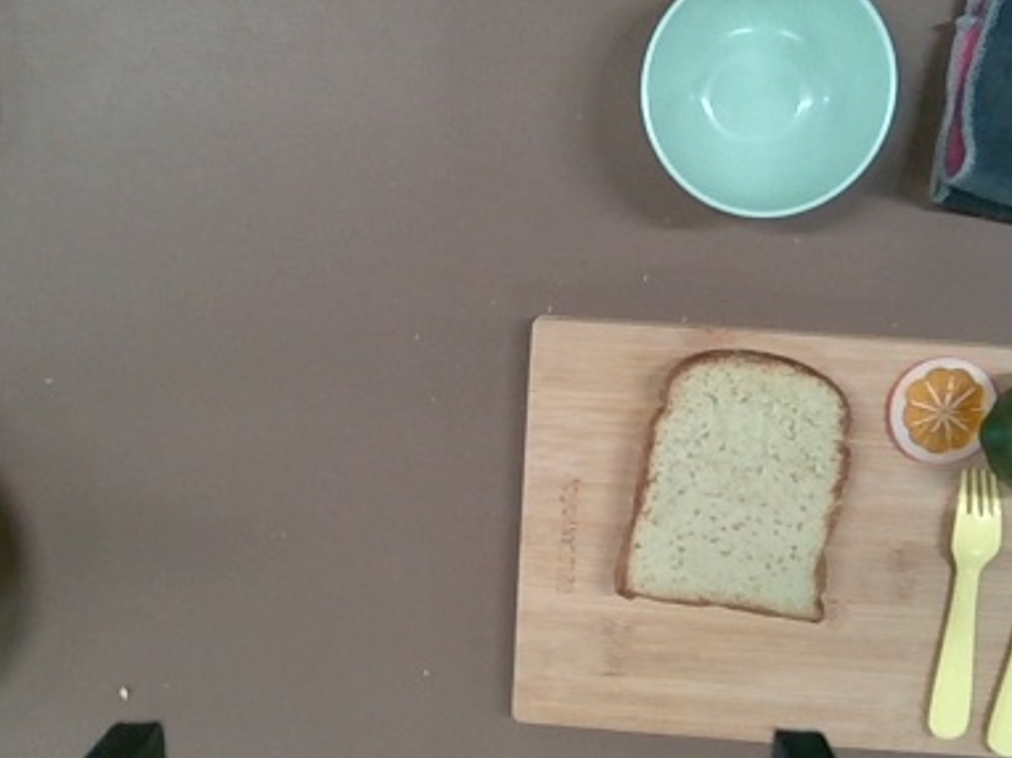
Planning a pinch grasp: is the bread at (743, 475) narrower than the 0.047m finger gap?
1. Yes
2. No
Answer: 2
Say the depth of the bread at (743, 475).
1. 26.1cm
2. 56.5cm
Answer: 2
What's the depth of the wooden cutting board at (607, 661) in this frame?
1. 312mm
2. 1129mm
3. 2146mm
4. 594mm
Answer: 4
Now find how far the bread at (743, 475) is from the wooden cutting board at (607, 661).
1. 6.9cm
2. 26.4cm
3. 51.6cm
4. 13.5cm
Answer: 4
